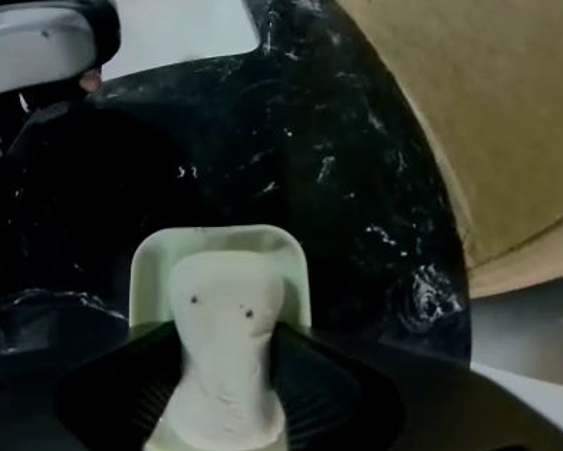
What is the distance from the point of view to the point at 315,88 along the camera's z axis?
0.147 meters

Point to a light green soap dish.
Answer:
(219,247)

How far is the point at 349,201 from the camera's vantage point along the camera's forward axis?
0.424ft

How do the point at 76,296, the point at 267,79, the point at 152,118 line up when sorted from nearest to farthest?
1. the point at 76,296
2. the point at 152,118
3. the point at 267,79

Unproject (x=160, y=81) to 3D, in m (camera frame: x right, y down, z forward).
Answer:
(-0.087, -0.112, 0.128)

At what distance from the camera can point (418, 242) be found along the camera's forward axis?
132 mm

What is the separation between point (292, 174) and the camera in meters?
0.127

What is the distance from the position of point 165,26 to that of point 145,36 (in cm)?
2.4

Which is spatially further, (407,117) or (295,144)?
(407,117)

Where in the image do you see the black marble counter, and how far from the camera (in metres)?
[332, 152], 0.135 metres

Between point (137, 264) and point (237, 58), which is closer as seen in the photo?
point (137, 264)

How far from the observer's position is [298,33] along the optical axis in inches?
6.50

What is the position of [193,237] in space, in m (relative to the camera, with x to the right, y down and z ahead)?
(-0.042, 0.006, 0.097)

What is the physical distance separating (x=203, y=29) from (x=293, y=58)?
9.5cm

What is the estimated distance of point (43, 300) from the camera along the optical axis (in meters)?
0.082

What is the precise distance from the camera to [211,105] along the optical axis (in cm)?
12.9

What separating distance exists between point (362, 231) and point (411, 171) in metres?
0.061

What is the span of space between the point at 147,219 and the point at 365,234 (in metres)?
0.125

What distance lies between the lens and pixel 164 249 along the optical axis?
0.095m
